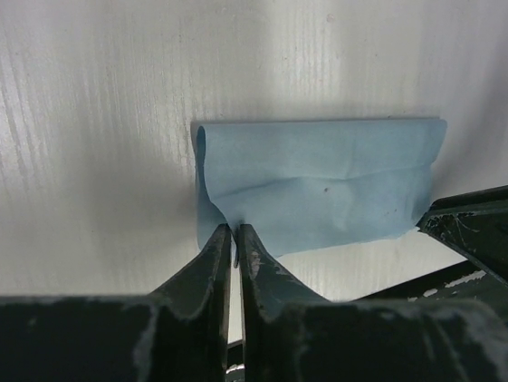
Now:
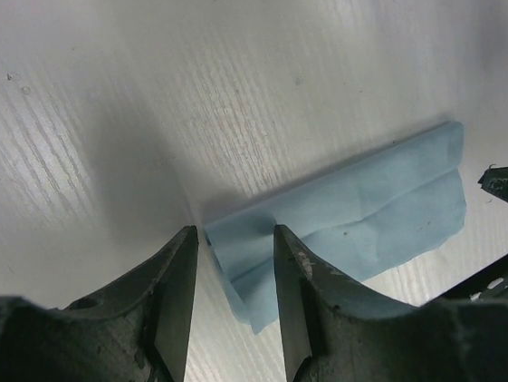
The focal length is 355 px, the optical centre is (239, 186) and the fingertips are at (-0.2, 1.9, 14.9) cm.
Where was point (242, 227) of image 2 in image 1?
[239, 141]
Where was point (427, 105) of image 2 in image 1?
[423, 94]
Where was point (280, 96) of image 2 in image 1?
[309, 25]
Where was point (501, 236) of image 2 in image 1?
[445, 250]
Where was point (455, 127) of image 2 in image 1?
[440, 124]
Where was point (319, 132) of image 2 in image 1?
[331, 77]
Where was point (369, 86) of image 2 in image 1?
[384, 53]
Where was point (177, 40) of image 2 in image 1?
out of view
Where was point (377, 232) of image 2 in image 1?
[353, 200]
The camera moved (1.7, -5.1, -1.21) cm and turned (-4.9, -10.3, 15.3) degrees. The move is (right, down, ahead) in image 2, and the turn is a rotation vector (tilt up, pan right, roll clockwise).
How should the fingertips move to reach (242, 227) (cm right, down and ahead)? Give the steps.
Match in image 1: (239, 141)
Lens distortion: small
Corrected for the turn = (239, 141) rotated by (4.9, 10.3, -15.3) degrees = (287, 102)
Parallax in y = 102 − 227 = -125 px
Pixels from centre = 102 − 186 = -84 px
Depth = (focal length × move down − pixels from centre × move ahead) ÷ parallax = (355 × (-5.1) − (-84) × (-1.21)) ÷ (-125) = (-1810.5 − 101.64) ÷ (-125) = -1912.14 ÷ (-125) = 15.3 cm
Right of the camera = (x − centre x) × depth ÷ focal length = (242 − 239) × 15.3 ÷ 355 = 0.1 cm
Down from the camera = (y − centre y) × depth ÷ focal length = (227 − 186) × 15.3 ÷ 355 = 1.8 cm
From the fingertips = (right, down, depth) − fingertips = (0.1, 1.8, 15.3) − (-0.2, 1.9, 14.9) = (0.3, -0.1, 0.4) cm
Would the fingertips close on that exact spot? yes
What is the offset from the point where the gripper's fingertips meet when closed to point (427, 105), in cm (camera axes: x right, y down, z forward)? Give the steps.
Match in image 1: (423, 94)
Lens distortion: small
Corrected for the turn = (423, 94) rotated by (4.9, 10.3, -15.3) degrees = (479, -14)
Parallax in y = -14 − 105 = -119 px
Pixels from centre = -14 − 186 = -200 px
Depth = (focal length × move down − pixels from centre × move ahead) ÷ parallax = (355 × (-5.1) − (-200) × (-1.21)) ÷ (-119) = (-1810.5 − 242) ÷ (-119) = -2052.5 ÷ (-119) = 17.2 cm
Right of the camera ≈ 9.3 cm
Down from the camera ≈ -3.9 cm
From the fingertips = (right, down, depth) − fingertips = (9.3, -3.9, 17.2) − (-0.2, 1.9, 14.9) = (9.5, -5.8, 2.3) cm
Would the fingertips close on that exact spot? no
